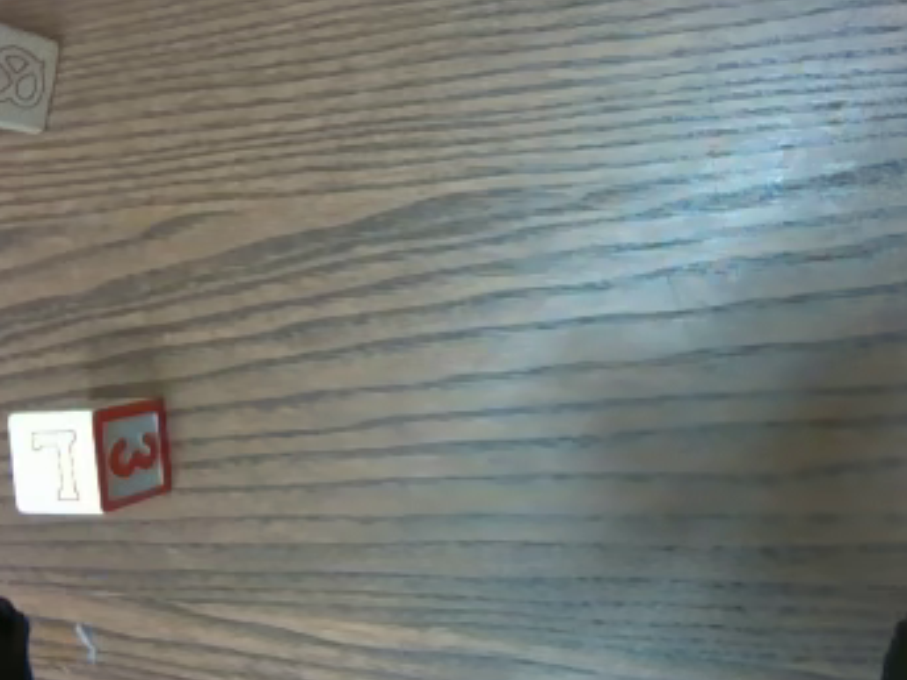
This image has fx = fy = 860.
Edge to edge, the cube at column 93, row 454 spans 2.9 cm.
